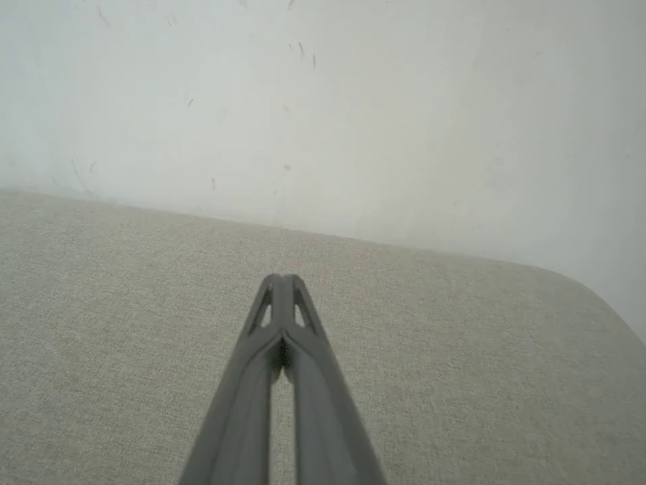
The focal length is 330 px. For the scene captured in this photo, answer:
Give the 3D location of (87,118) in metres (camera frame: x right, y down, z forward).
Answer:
(-0.390, -0.206, 0.514)

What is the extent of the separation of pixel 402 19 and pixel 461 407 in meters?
0.426

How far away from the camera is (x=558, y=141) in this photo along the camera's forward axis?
0.477 m

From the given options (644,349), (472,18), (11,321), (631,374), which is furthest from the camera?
(472,18)

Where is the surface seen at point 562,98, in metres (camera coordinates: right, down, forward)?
(0.299, -0.181, 0.450)

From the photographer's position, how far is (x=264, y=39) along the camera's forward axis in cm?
44.0

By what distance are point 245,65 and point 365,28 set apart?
16.2 centimetres

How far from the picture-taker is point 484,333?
0.318m

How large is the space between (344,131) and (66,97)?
17.74 inches

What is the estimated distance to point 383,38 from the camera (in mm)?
432

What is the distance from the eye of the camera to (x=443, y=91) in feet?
1.503

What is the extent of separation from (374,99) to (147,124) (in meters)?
0.352

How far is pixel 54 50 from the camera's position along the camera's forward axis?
46.0 cm

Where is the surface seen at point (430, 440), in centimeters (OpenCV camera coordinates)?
(7.2, 13.3, 21.9)

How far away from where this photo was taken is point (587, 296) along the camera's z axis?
0.424 m

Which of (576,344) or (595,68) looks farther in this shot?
(595,68)

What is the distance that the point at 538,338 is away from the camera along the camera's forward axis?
32.6 cm

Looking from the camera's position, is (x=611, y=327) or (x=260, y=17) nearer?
(x=611, y=327)

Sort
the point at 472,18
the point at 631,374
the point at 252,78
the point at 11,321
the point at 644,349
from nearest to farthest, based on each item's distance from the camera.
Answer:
the point at 11,321 < the point at 631,374 < the point at 644,349 < the point at 472,18 < the point at 252,78

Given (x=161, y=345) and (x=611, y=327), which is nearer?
(x=161, y=345)

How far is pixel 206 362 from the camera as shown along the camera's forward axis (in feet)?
0.774

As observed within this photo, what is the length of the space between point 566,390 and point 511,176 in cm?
32.3

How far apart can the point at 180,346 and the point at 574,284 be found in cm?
48.7
